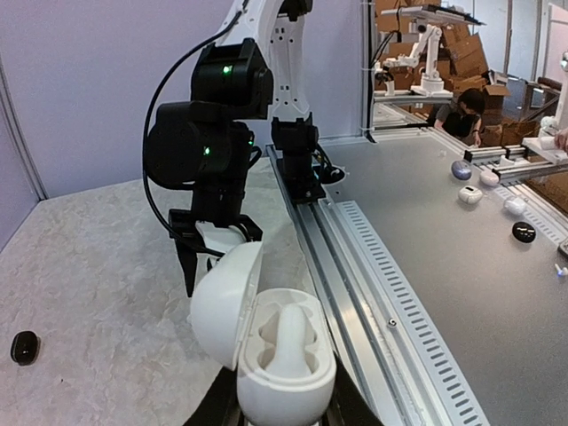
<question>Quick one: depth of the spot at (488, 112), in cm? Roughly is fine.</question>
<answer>343 centimetres from the camera.</answer>
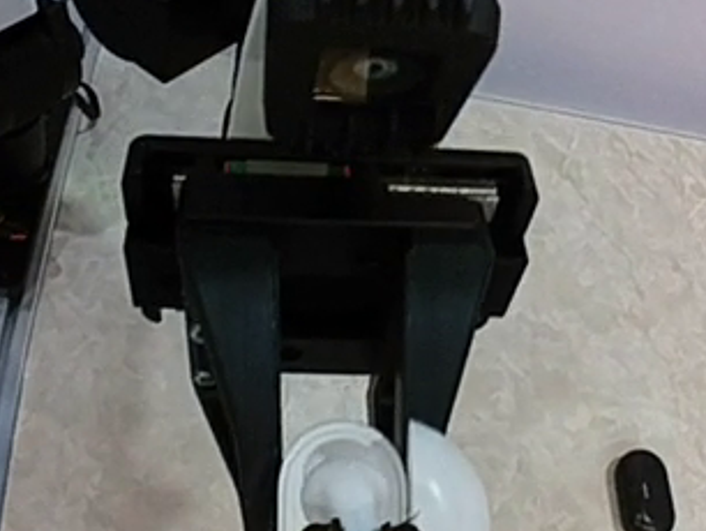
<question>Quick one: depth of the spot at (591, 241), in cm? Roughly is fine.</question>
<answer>64 centimetres from the camera.</answer>
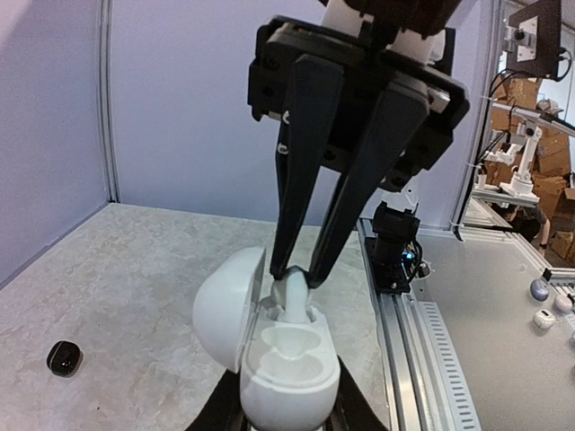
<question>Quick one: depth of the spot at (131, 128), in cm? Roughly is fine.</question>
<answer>78 centimetres from the camera.</answer>
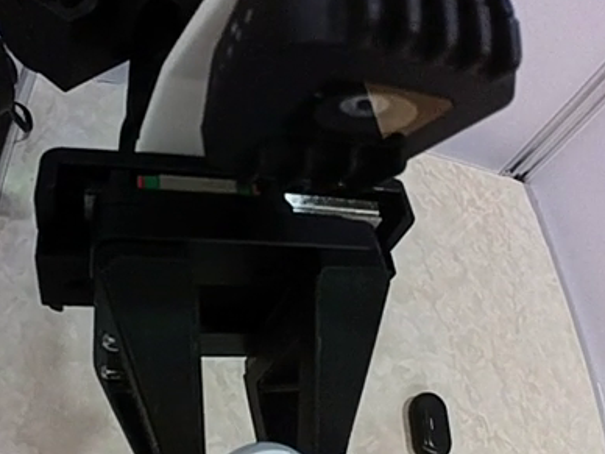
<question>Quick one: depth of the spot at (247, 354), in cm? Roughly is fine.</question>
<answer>16 centimetres from the camera.</answer>
